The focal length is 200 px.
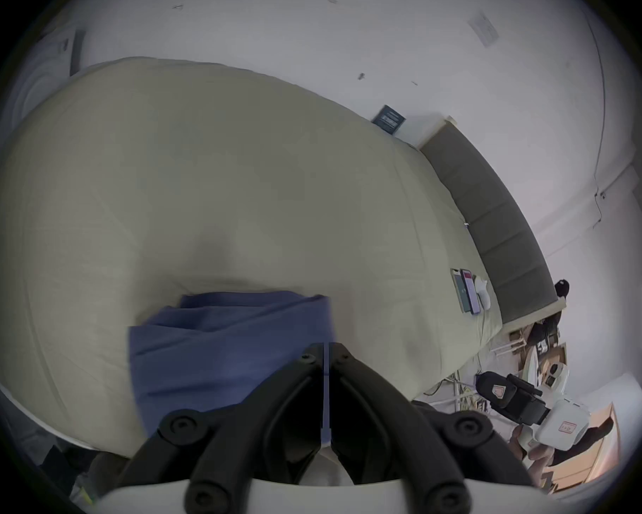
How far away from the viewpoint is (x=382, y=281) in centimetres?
36.2

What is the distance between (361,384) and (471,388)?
175.5 cm

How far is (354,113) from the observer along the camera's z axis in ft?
2.73

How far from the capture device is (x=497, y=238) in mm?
656

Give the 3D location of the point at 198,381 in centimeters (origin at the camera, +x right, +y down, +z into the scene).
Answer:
(-11.4, 11.4, 13.9)

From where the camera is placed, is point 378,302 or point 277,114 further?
point 277,114

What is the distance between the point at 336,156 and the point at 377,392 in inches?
20.49

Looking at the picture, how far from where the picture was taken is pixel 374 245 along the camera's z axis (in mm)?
394

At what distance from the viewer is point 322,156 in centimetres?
44.6

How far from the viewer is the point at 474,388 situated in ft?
3.43

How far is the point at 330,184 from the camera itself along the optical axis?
1.339 ft

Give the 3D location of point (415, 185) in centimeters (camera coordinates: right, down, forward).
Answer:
(36.4, -27.7, 68.7)

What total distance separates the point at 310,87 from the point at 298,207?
86.5 cm

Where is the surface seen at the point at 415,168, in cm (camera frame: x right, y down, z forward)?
(43.3, -41.1, 80.3)

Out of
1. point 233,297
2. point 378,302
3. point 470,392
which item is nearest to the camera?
point 233,297

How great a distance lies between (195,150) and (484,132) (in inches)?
70.56

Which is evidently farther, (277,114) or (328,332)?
(277,114)

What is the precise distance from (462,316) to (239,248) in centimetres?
60.7

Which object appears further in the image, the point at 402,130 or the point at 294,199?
the point at 402,130

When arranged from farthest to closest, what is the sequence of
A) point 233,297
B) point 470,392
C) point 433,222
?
point 470,392 > point 433,222 > point 233,297

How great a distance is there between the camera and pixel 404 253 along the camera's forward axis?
0.44m

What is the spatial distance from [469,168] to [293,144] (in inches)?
36.42

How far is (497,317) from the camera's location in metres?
0.59
